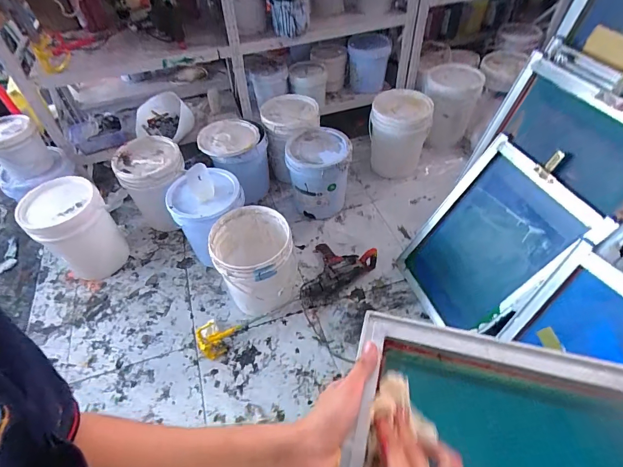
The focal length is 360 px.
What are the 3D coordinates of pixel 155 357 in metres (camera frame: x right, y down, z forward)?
(-0.644, 0.511, 1.475)

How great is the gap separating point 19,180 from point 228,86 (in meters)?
1.277

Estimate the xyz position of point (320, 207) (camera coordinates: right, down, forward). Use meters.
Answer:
(0.044, -0.132, 1.844)

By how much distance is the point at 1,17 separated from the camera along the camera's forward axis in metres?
1.529

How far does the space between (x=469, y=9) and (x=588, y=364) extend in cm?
191.9

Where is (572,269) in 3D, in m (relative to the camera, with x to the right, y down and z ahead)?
(0.650, 0.091, 0.912)

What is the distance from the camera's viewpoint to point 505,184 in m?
1.242

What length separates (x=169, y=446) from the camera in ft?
1.070

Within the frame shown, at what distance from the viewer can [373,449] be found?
34.5 centimetres

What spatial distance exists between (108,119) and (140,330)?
1241 mm

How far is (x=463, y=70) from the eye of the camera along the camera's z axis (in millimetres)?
1852

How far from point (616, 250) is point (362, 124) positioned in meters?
1.543

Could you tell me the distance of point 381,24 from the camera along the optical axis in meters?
1.804

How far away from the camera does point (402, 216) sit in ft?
6.345

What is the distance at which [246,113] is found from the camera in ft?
8.383

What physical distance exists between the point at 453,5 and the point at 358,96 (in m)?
0.636

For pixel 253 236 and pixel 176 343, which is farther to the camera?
pixel 253 236

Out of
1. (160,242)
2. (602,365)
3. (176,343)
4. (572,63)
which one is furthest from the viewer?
(160,242)

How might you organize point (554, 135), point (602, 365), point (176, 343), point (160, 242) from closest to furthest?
point (602, 365) < point (554, 135) < point (176, 343) < point (160, 242)

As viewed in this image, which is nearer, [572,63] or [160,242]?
[572,63]

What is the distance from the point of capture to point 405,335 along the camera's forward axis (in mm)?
400

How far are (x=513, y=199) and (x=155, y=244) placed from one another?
1668 millimetres

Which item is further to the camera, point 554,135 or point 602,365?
point 554,135
